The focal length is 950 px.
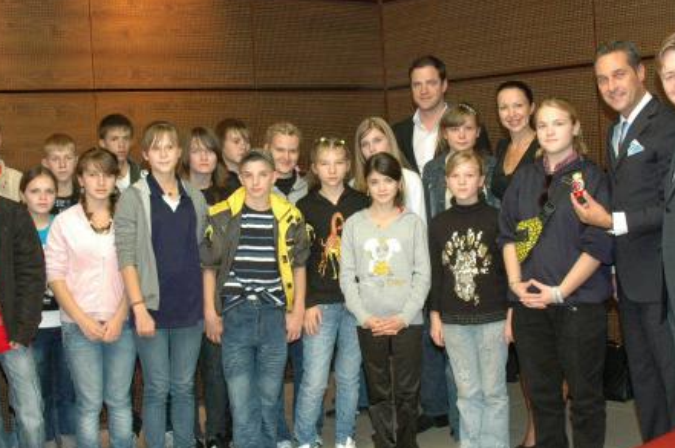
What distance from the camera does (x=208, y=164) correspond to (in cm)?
425

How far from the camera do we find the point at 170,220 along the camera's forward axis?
12.8 ft

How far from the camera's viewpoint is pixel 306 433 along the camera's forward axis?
162 inches

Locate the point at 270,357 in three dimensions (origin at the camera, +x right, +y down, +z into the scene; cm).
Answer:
(-28, 56, 396)

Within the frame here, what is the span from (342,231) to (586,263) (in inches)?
40.4

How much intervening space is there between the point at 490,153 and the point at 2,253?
220 cm

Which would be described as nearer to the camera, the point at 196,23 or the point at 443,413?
the point at 443,413

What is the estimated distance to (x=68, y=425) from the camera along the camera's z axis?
411 centimetres

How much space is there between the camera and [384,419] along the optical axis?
3.98 meters

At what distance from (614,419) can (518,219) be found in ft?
5.05

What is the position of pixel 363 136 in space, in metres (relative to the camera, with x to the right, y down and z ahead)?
(0.11, -0.39, 4.20)

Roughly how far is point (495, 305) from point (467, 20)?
8.49 feet

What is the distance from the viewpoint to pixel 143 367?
3.96m

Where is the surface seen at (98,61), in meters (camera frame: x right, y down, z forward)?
(-1.29, -0.87, 5.09)

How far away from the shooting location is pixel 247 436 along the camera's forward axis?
392cm

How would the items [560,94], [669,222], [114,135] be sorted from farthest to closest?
[560,94] > [114,135] > [669,222]

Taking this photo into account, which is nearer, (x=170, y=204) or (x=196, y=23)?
(x=170, y=204)

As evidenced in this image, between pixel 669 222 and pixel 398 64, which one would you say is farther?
pixel 398 64

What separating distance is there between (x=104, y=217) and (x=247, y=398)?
951 mm

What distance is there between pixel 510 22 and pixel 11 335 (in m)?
3.42

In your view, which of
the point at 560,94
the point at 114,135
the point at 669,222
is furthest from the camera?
the point at 560,94

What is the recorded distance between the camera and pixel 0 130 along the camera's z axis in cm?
472

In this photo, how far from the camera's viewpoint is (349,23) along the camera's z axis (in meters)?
6.23
